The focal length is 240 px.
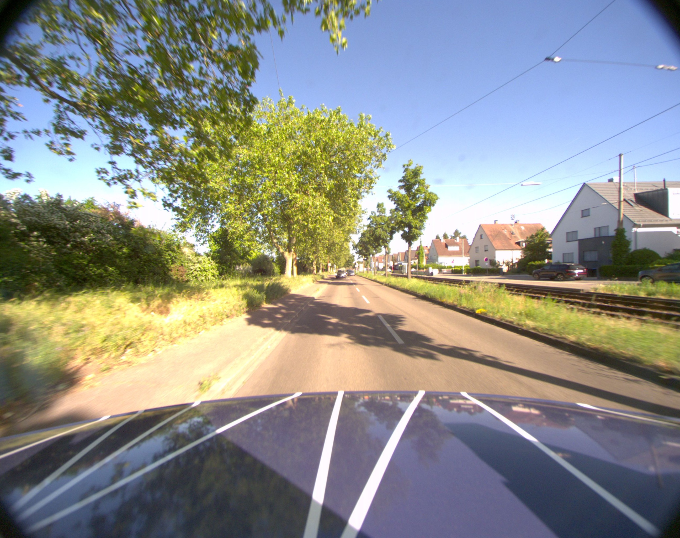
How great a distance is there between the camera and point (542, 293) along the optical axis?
1271 cm

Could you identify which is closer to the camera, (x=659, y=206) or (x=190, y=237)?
(x=190, y=237)

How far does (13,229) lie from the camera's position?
7919mm

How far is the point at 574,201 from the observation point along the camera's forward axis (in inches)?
1227

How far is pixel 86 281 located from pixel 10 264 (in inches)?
106

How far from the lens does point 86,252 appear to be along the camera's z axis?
33.4ft

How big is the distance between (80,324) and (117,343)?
0.98 meters

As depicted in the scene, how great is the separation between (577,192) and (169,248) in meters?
44.6

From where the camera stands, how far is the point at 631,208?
1026 inches

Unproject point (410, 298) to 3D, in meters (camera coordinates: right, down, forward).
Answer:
(3.58, 1.36, 12.44)

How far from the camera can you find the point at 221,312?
6.80m

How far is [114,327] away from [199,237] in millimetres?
16712

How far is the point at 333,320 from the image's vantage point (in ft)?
26.3

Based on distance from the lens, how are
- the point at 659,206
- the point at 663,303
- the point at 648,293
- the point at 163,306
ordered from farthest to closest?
the point at 659,206, the point at 648,293, the point at 663,303, the point at 163,306

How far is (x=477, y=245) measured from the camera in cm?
5469

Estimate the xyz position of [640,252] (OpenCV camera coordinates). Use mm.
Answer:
(26280, -1677, 20982)

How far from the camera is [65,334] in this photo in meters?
3.75

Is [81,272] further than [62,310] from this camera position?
Yes

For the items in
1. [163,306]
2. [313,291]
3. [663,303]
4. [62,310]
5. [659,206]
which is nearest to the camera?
[62,310]

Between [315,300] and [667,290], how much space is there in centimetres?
1579

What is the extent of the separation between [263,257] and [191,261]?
48.1ft

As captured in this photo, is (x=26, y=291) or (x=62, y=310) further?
(x=26, y=291)

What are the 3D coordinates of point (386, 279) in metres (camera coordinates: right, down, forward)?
(4.50, 0.78, 23.55)
